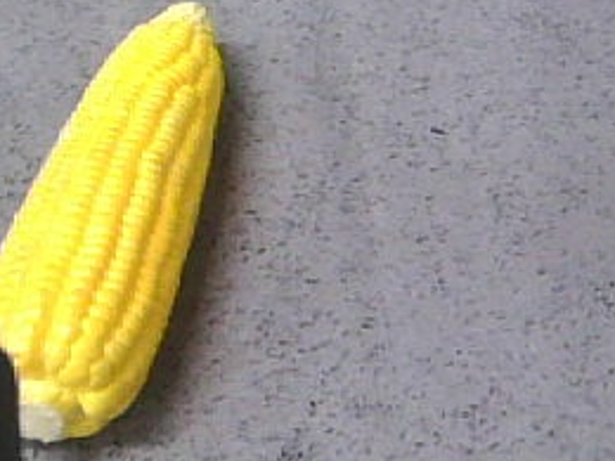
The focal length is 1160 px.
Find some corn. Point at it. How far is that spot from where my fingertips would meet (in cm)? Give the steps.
Where the fingertips would meet: pixel (396, 393), depth ≈ 11.7 cm
Corn: pixel (81, 280), depth ≈ 30.8 cm
Ahead = object depth − fingertip depth = 30.8 − 11.7 = 19.1 cm
Right of the fingertips ≈ -7.8 cm
Down from the fingertips ≈ 2.2 cm
Total distance = √(ahead² + right² + down²) = √(19.1² + (-7.8)² + 2.2²) = 20.7 cm
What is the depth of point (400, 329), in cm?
33.8
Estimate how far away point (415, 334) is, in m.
0.336
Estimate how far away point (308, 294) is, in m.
0.353
